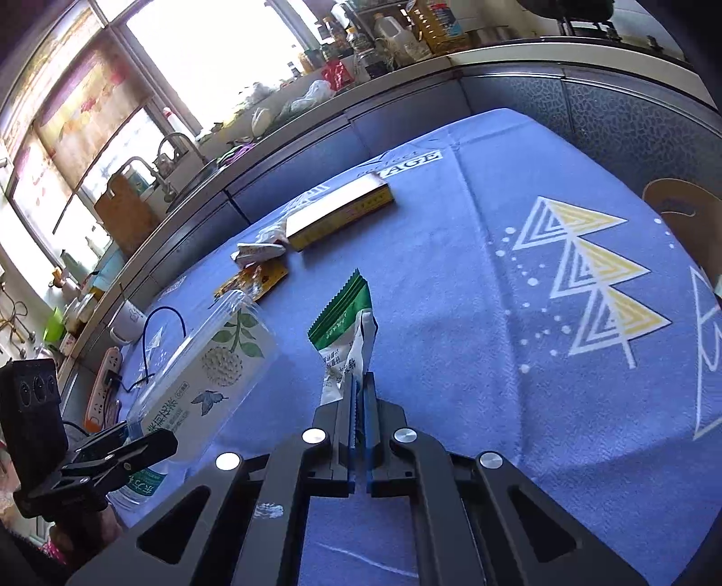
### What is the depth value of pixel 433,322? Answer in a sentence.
Looking through the camera, pixel 433,322 is about 0.163m away.

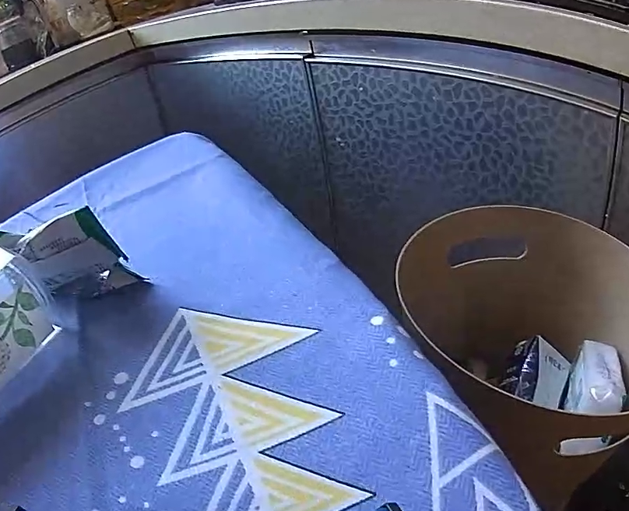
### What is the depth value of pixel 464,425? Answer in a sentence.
Looking through the camera, pixel 464,425 is about 0.165m away.

